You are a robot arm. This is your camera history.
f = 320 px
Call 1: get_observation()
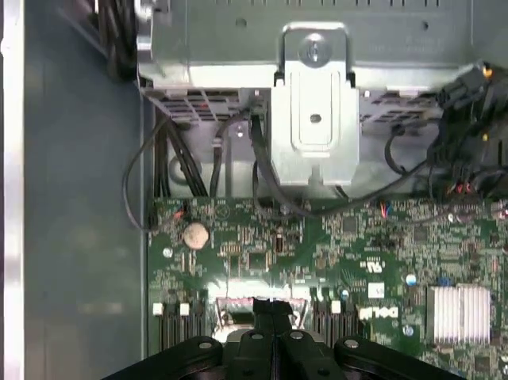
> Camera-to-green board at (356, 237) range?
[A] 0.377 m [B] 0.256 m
B
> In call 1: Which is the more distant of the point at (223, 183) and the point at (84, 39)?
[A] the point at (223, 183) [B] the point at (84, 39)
A
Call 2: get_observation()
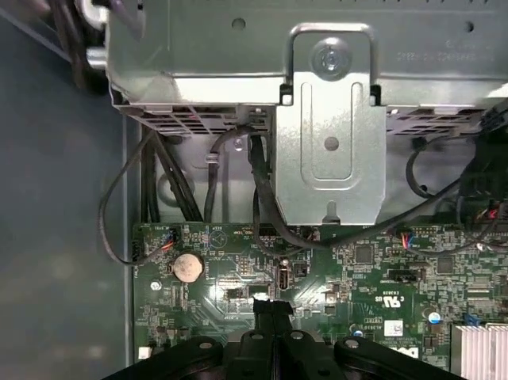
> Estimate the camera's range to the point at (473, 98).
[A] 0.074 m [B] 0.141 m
B
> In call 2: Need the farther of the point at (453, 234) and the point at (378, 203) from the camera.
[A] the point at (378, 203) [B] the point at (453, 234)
B
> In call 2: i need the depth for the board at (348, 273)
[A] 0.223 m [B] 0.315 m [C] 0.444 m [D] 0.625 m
A
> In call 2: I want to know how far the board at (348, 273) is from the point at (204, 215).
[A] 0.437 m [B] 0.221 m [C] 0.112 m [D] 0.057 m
C
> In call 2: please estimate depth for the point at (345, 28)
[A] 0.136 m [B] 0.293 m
A
